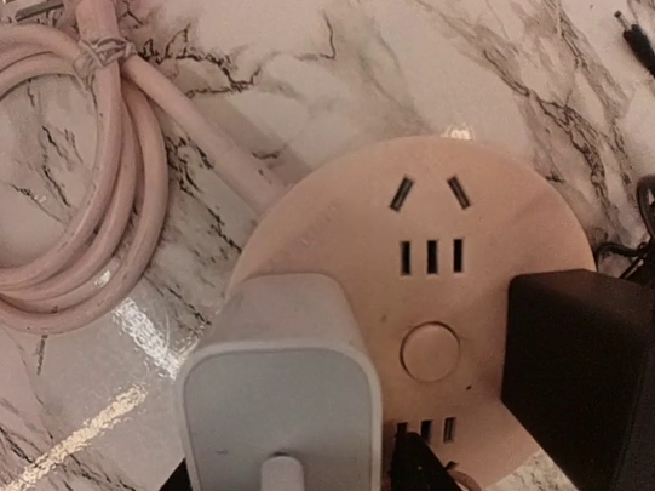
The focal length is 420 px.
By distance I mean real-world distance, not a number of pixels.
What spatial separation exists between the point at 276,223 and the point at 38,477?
0.14 metres

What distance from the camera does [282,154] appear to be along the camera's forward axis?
0.396ft

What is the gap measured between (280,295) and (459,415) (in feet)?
0.20

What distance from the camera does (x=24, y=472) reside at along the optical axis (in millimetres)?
120

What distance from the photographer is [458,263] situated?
0.313ft

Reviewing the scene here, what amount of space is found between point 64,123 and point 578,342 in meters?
0.15

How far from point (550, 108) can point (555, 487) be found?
14.7 cm

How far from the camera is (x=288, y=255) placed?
0.307ft

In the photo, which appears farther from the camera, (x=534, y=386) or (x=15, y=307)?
(x=15, y=307)

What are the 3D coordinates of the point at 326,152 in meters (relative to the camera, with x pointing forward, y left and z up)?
(0.122, 0.000, 0.027)

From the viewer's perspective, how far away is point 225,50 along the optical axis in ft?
0.39

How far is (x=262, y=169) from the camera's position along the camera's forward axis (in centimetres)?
11.9

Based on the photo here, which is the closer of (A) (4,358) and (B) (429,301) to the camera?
(B) (429,301)

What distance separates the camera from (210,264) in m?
0.12

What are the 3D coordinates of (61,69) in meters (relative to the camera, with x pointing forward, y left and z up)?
(0.111, 0.087, 0.059)

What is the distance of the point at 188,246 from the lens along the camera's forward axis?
0.395 feet

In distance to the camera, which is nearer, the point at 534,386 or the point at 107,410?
the point at 534,386

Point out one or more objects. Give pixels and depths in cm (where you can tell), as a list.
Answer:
- white plug (282, 412): 5.2 cm
- black adapter (590, 376): 6.3 cm
- round pink socket hub (450, 217): 9.4 cm
- thin black barrel connector (643, 47)
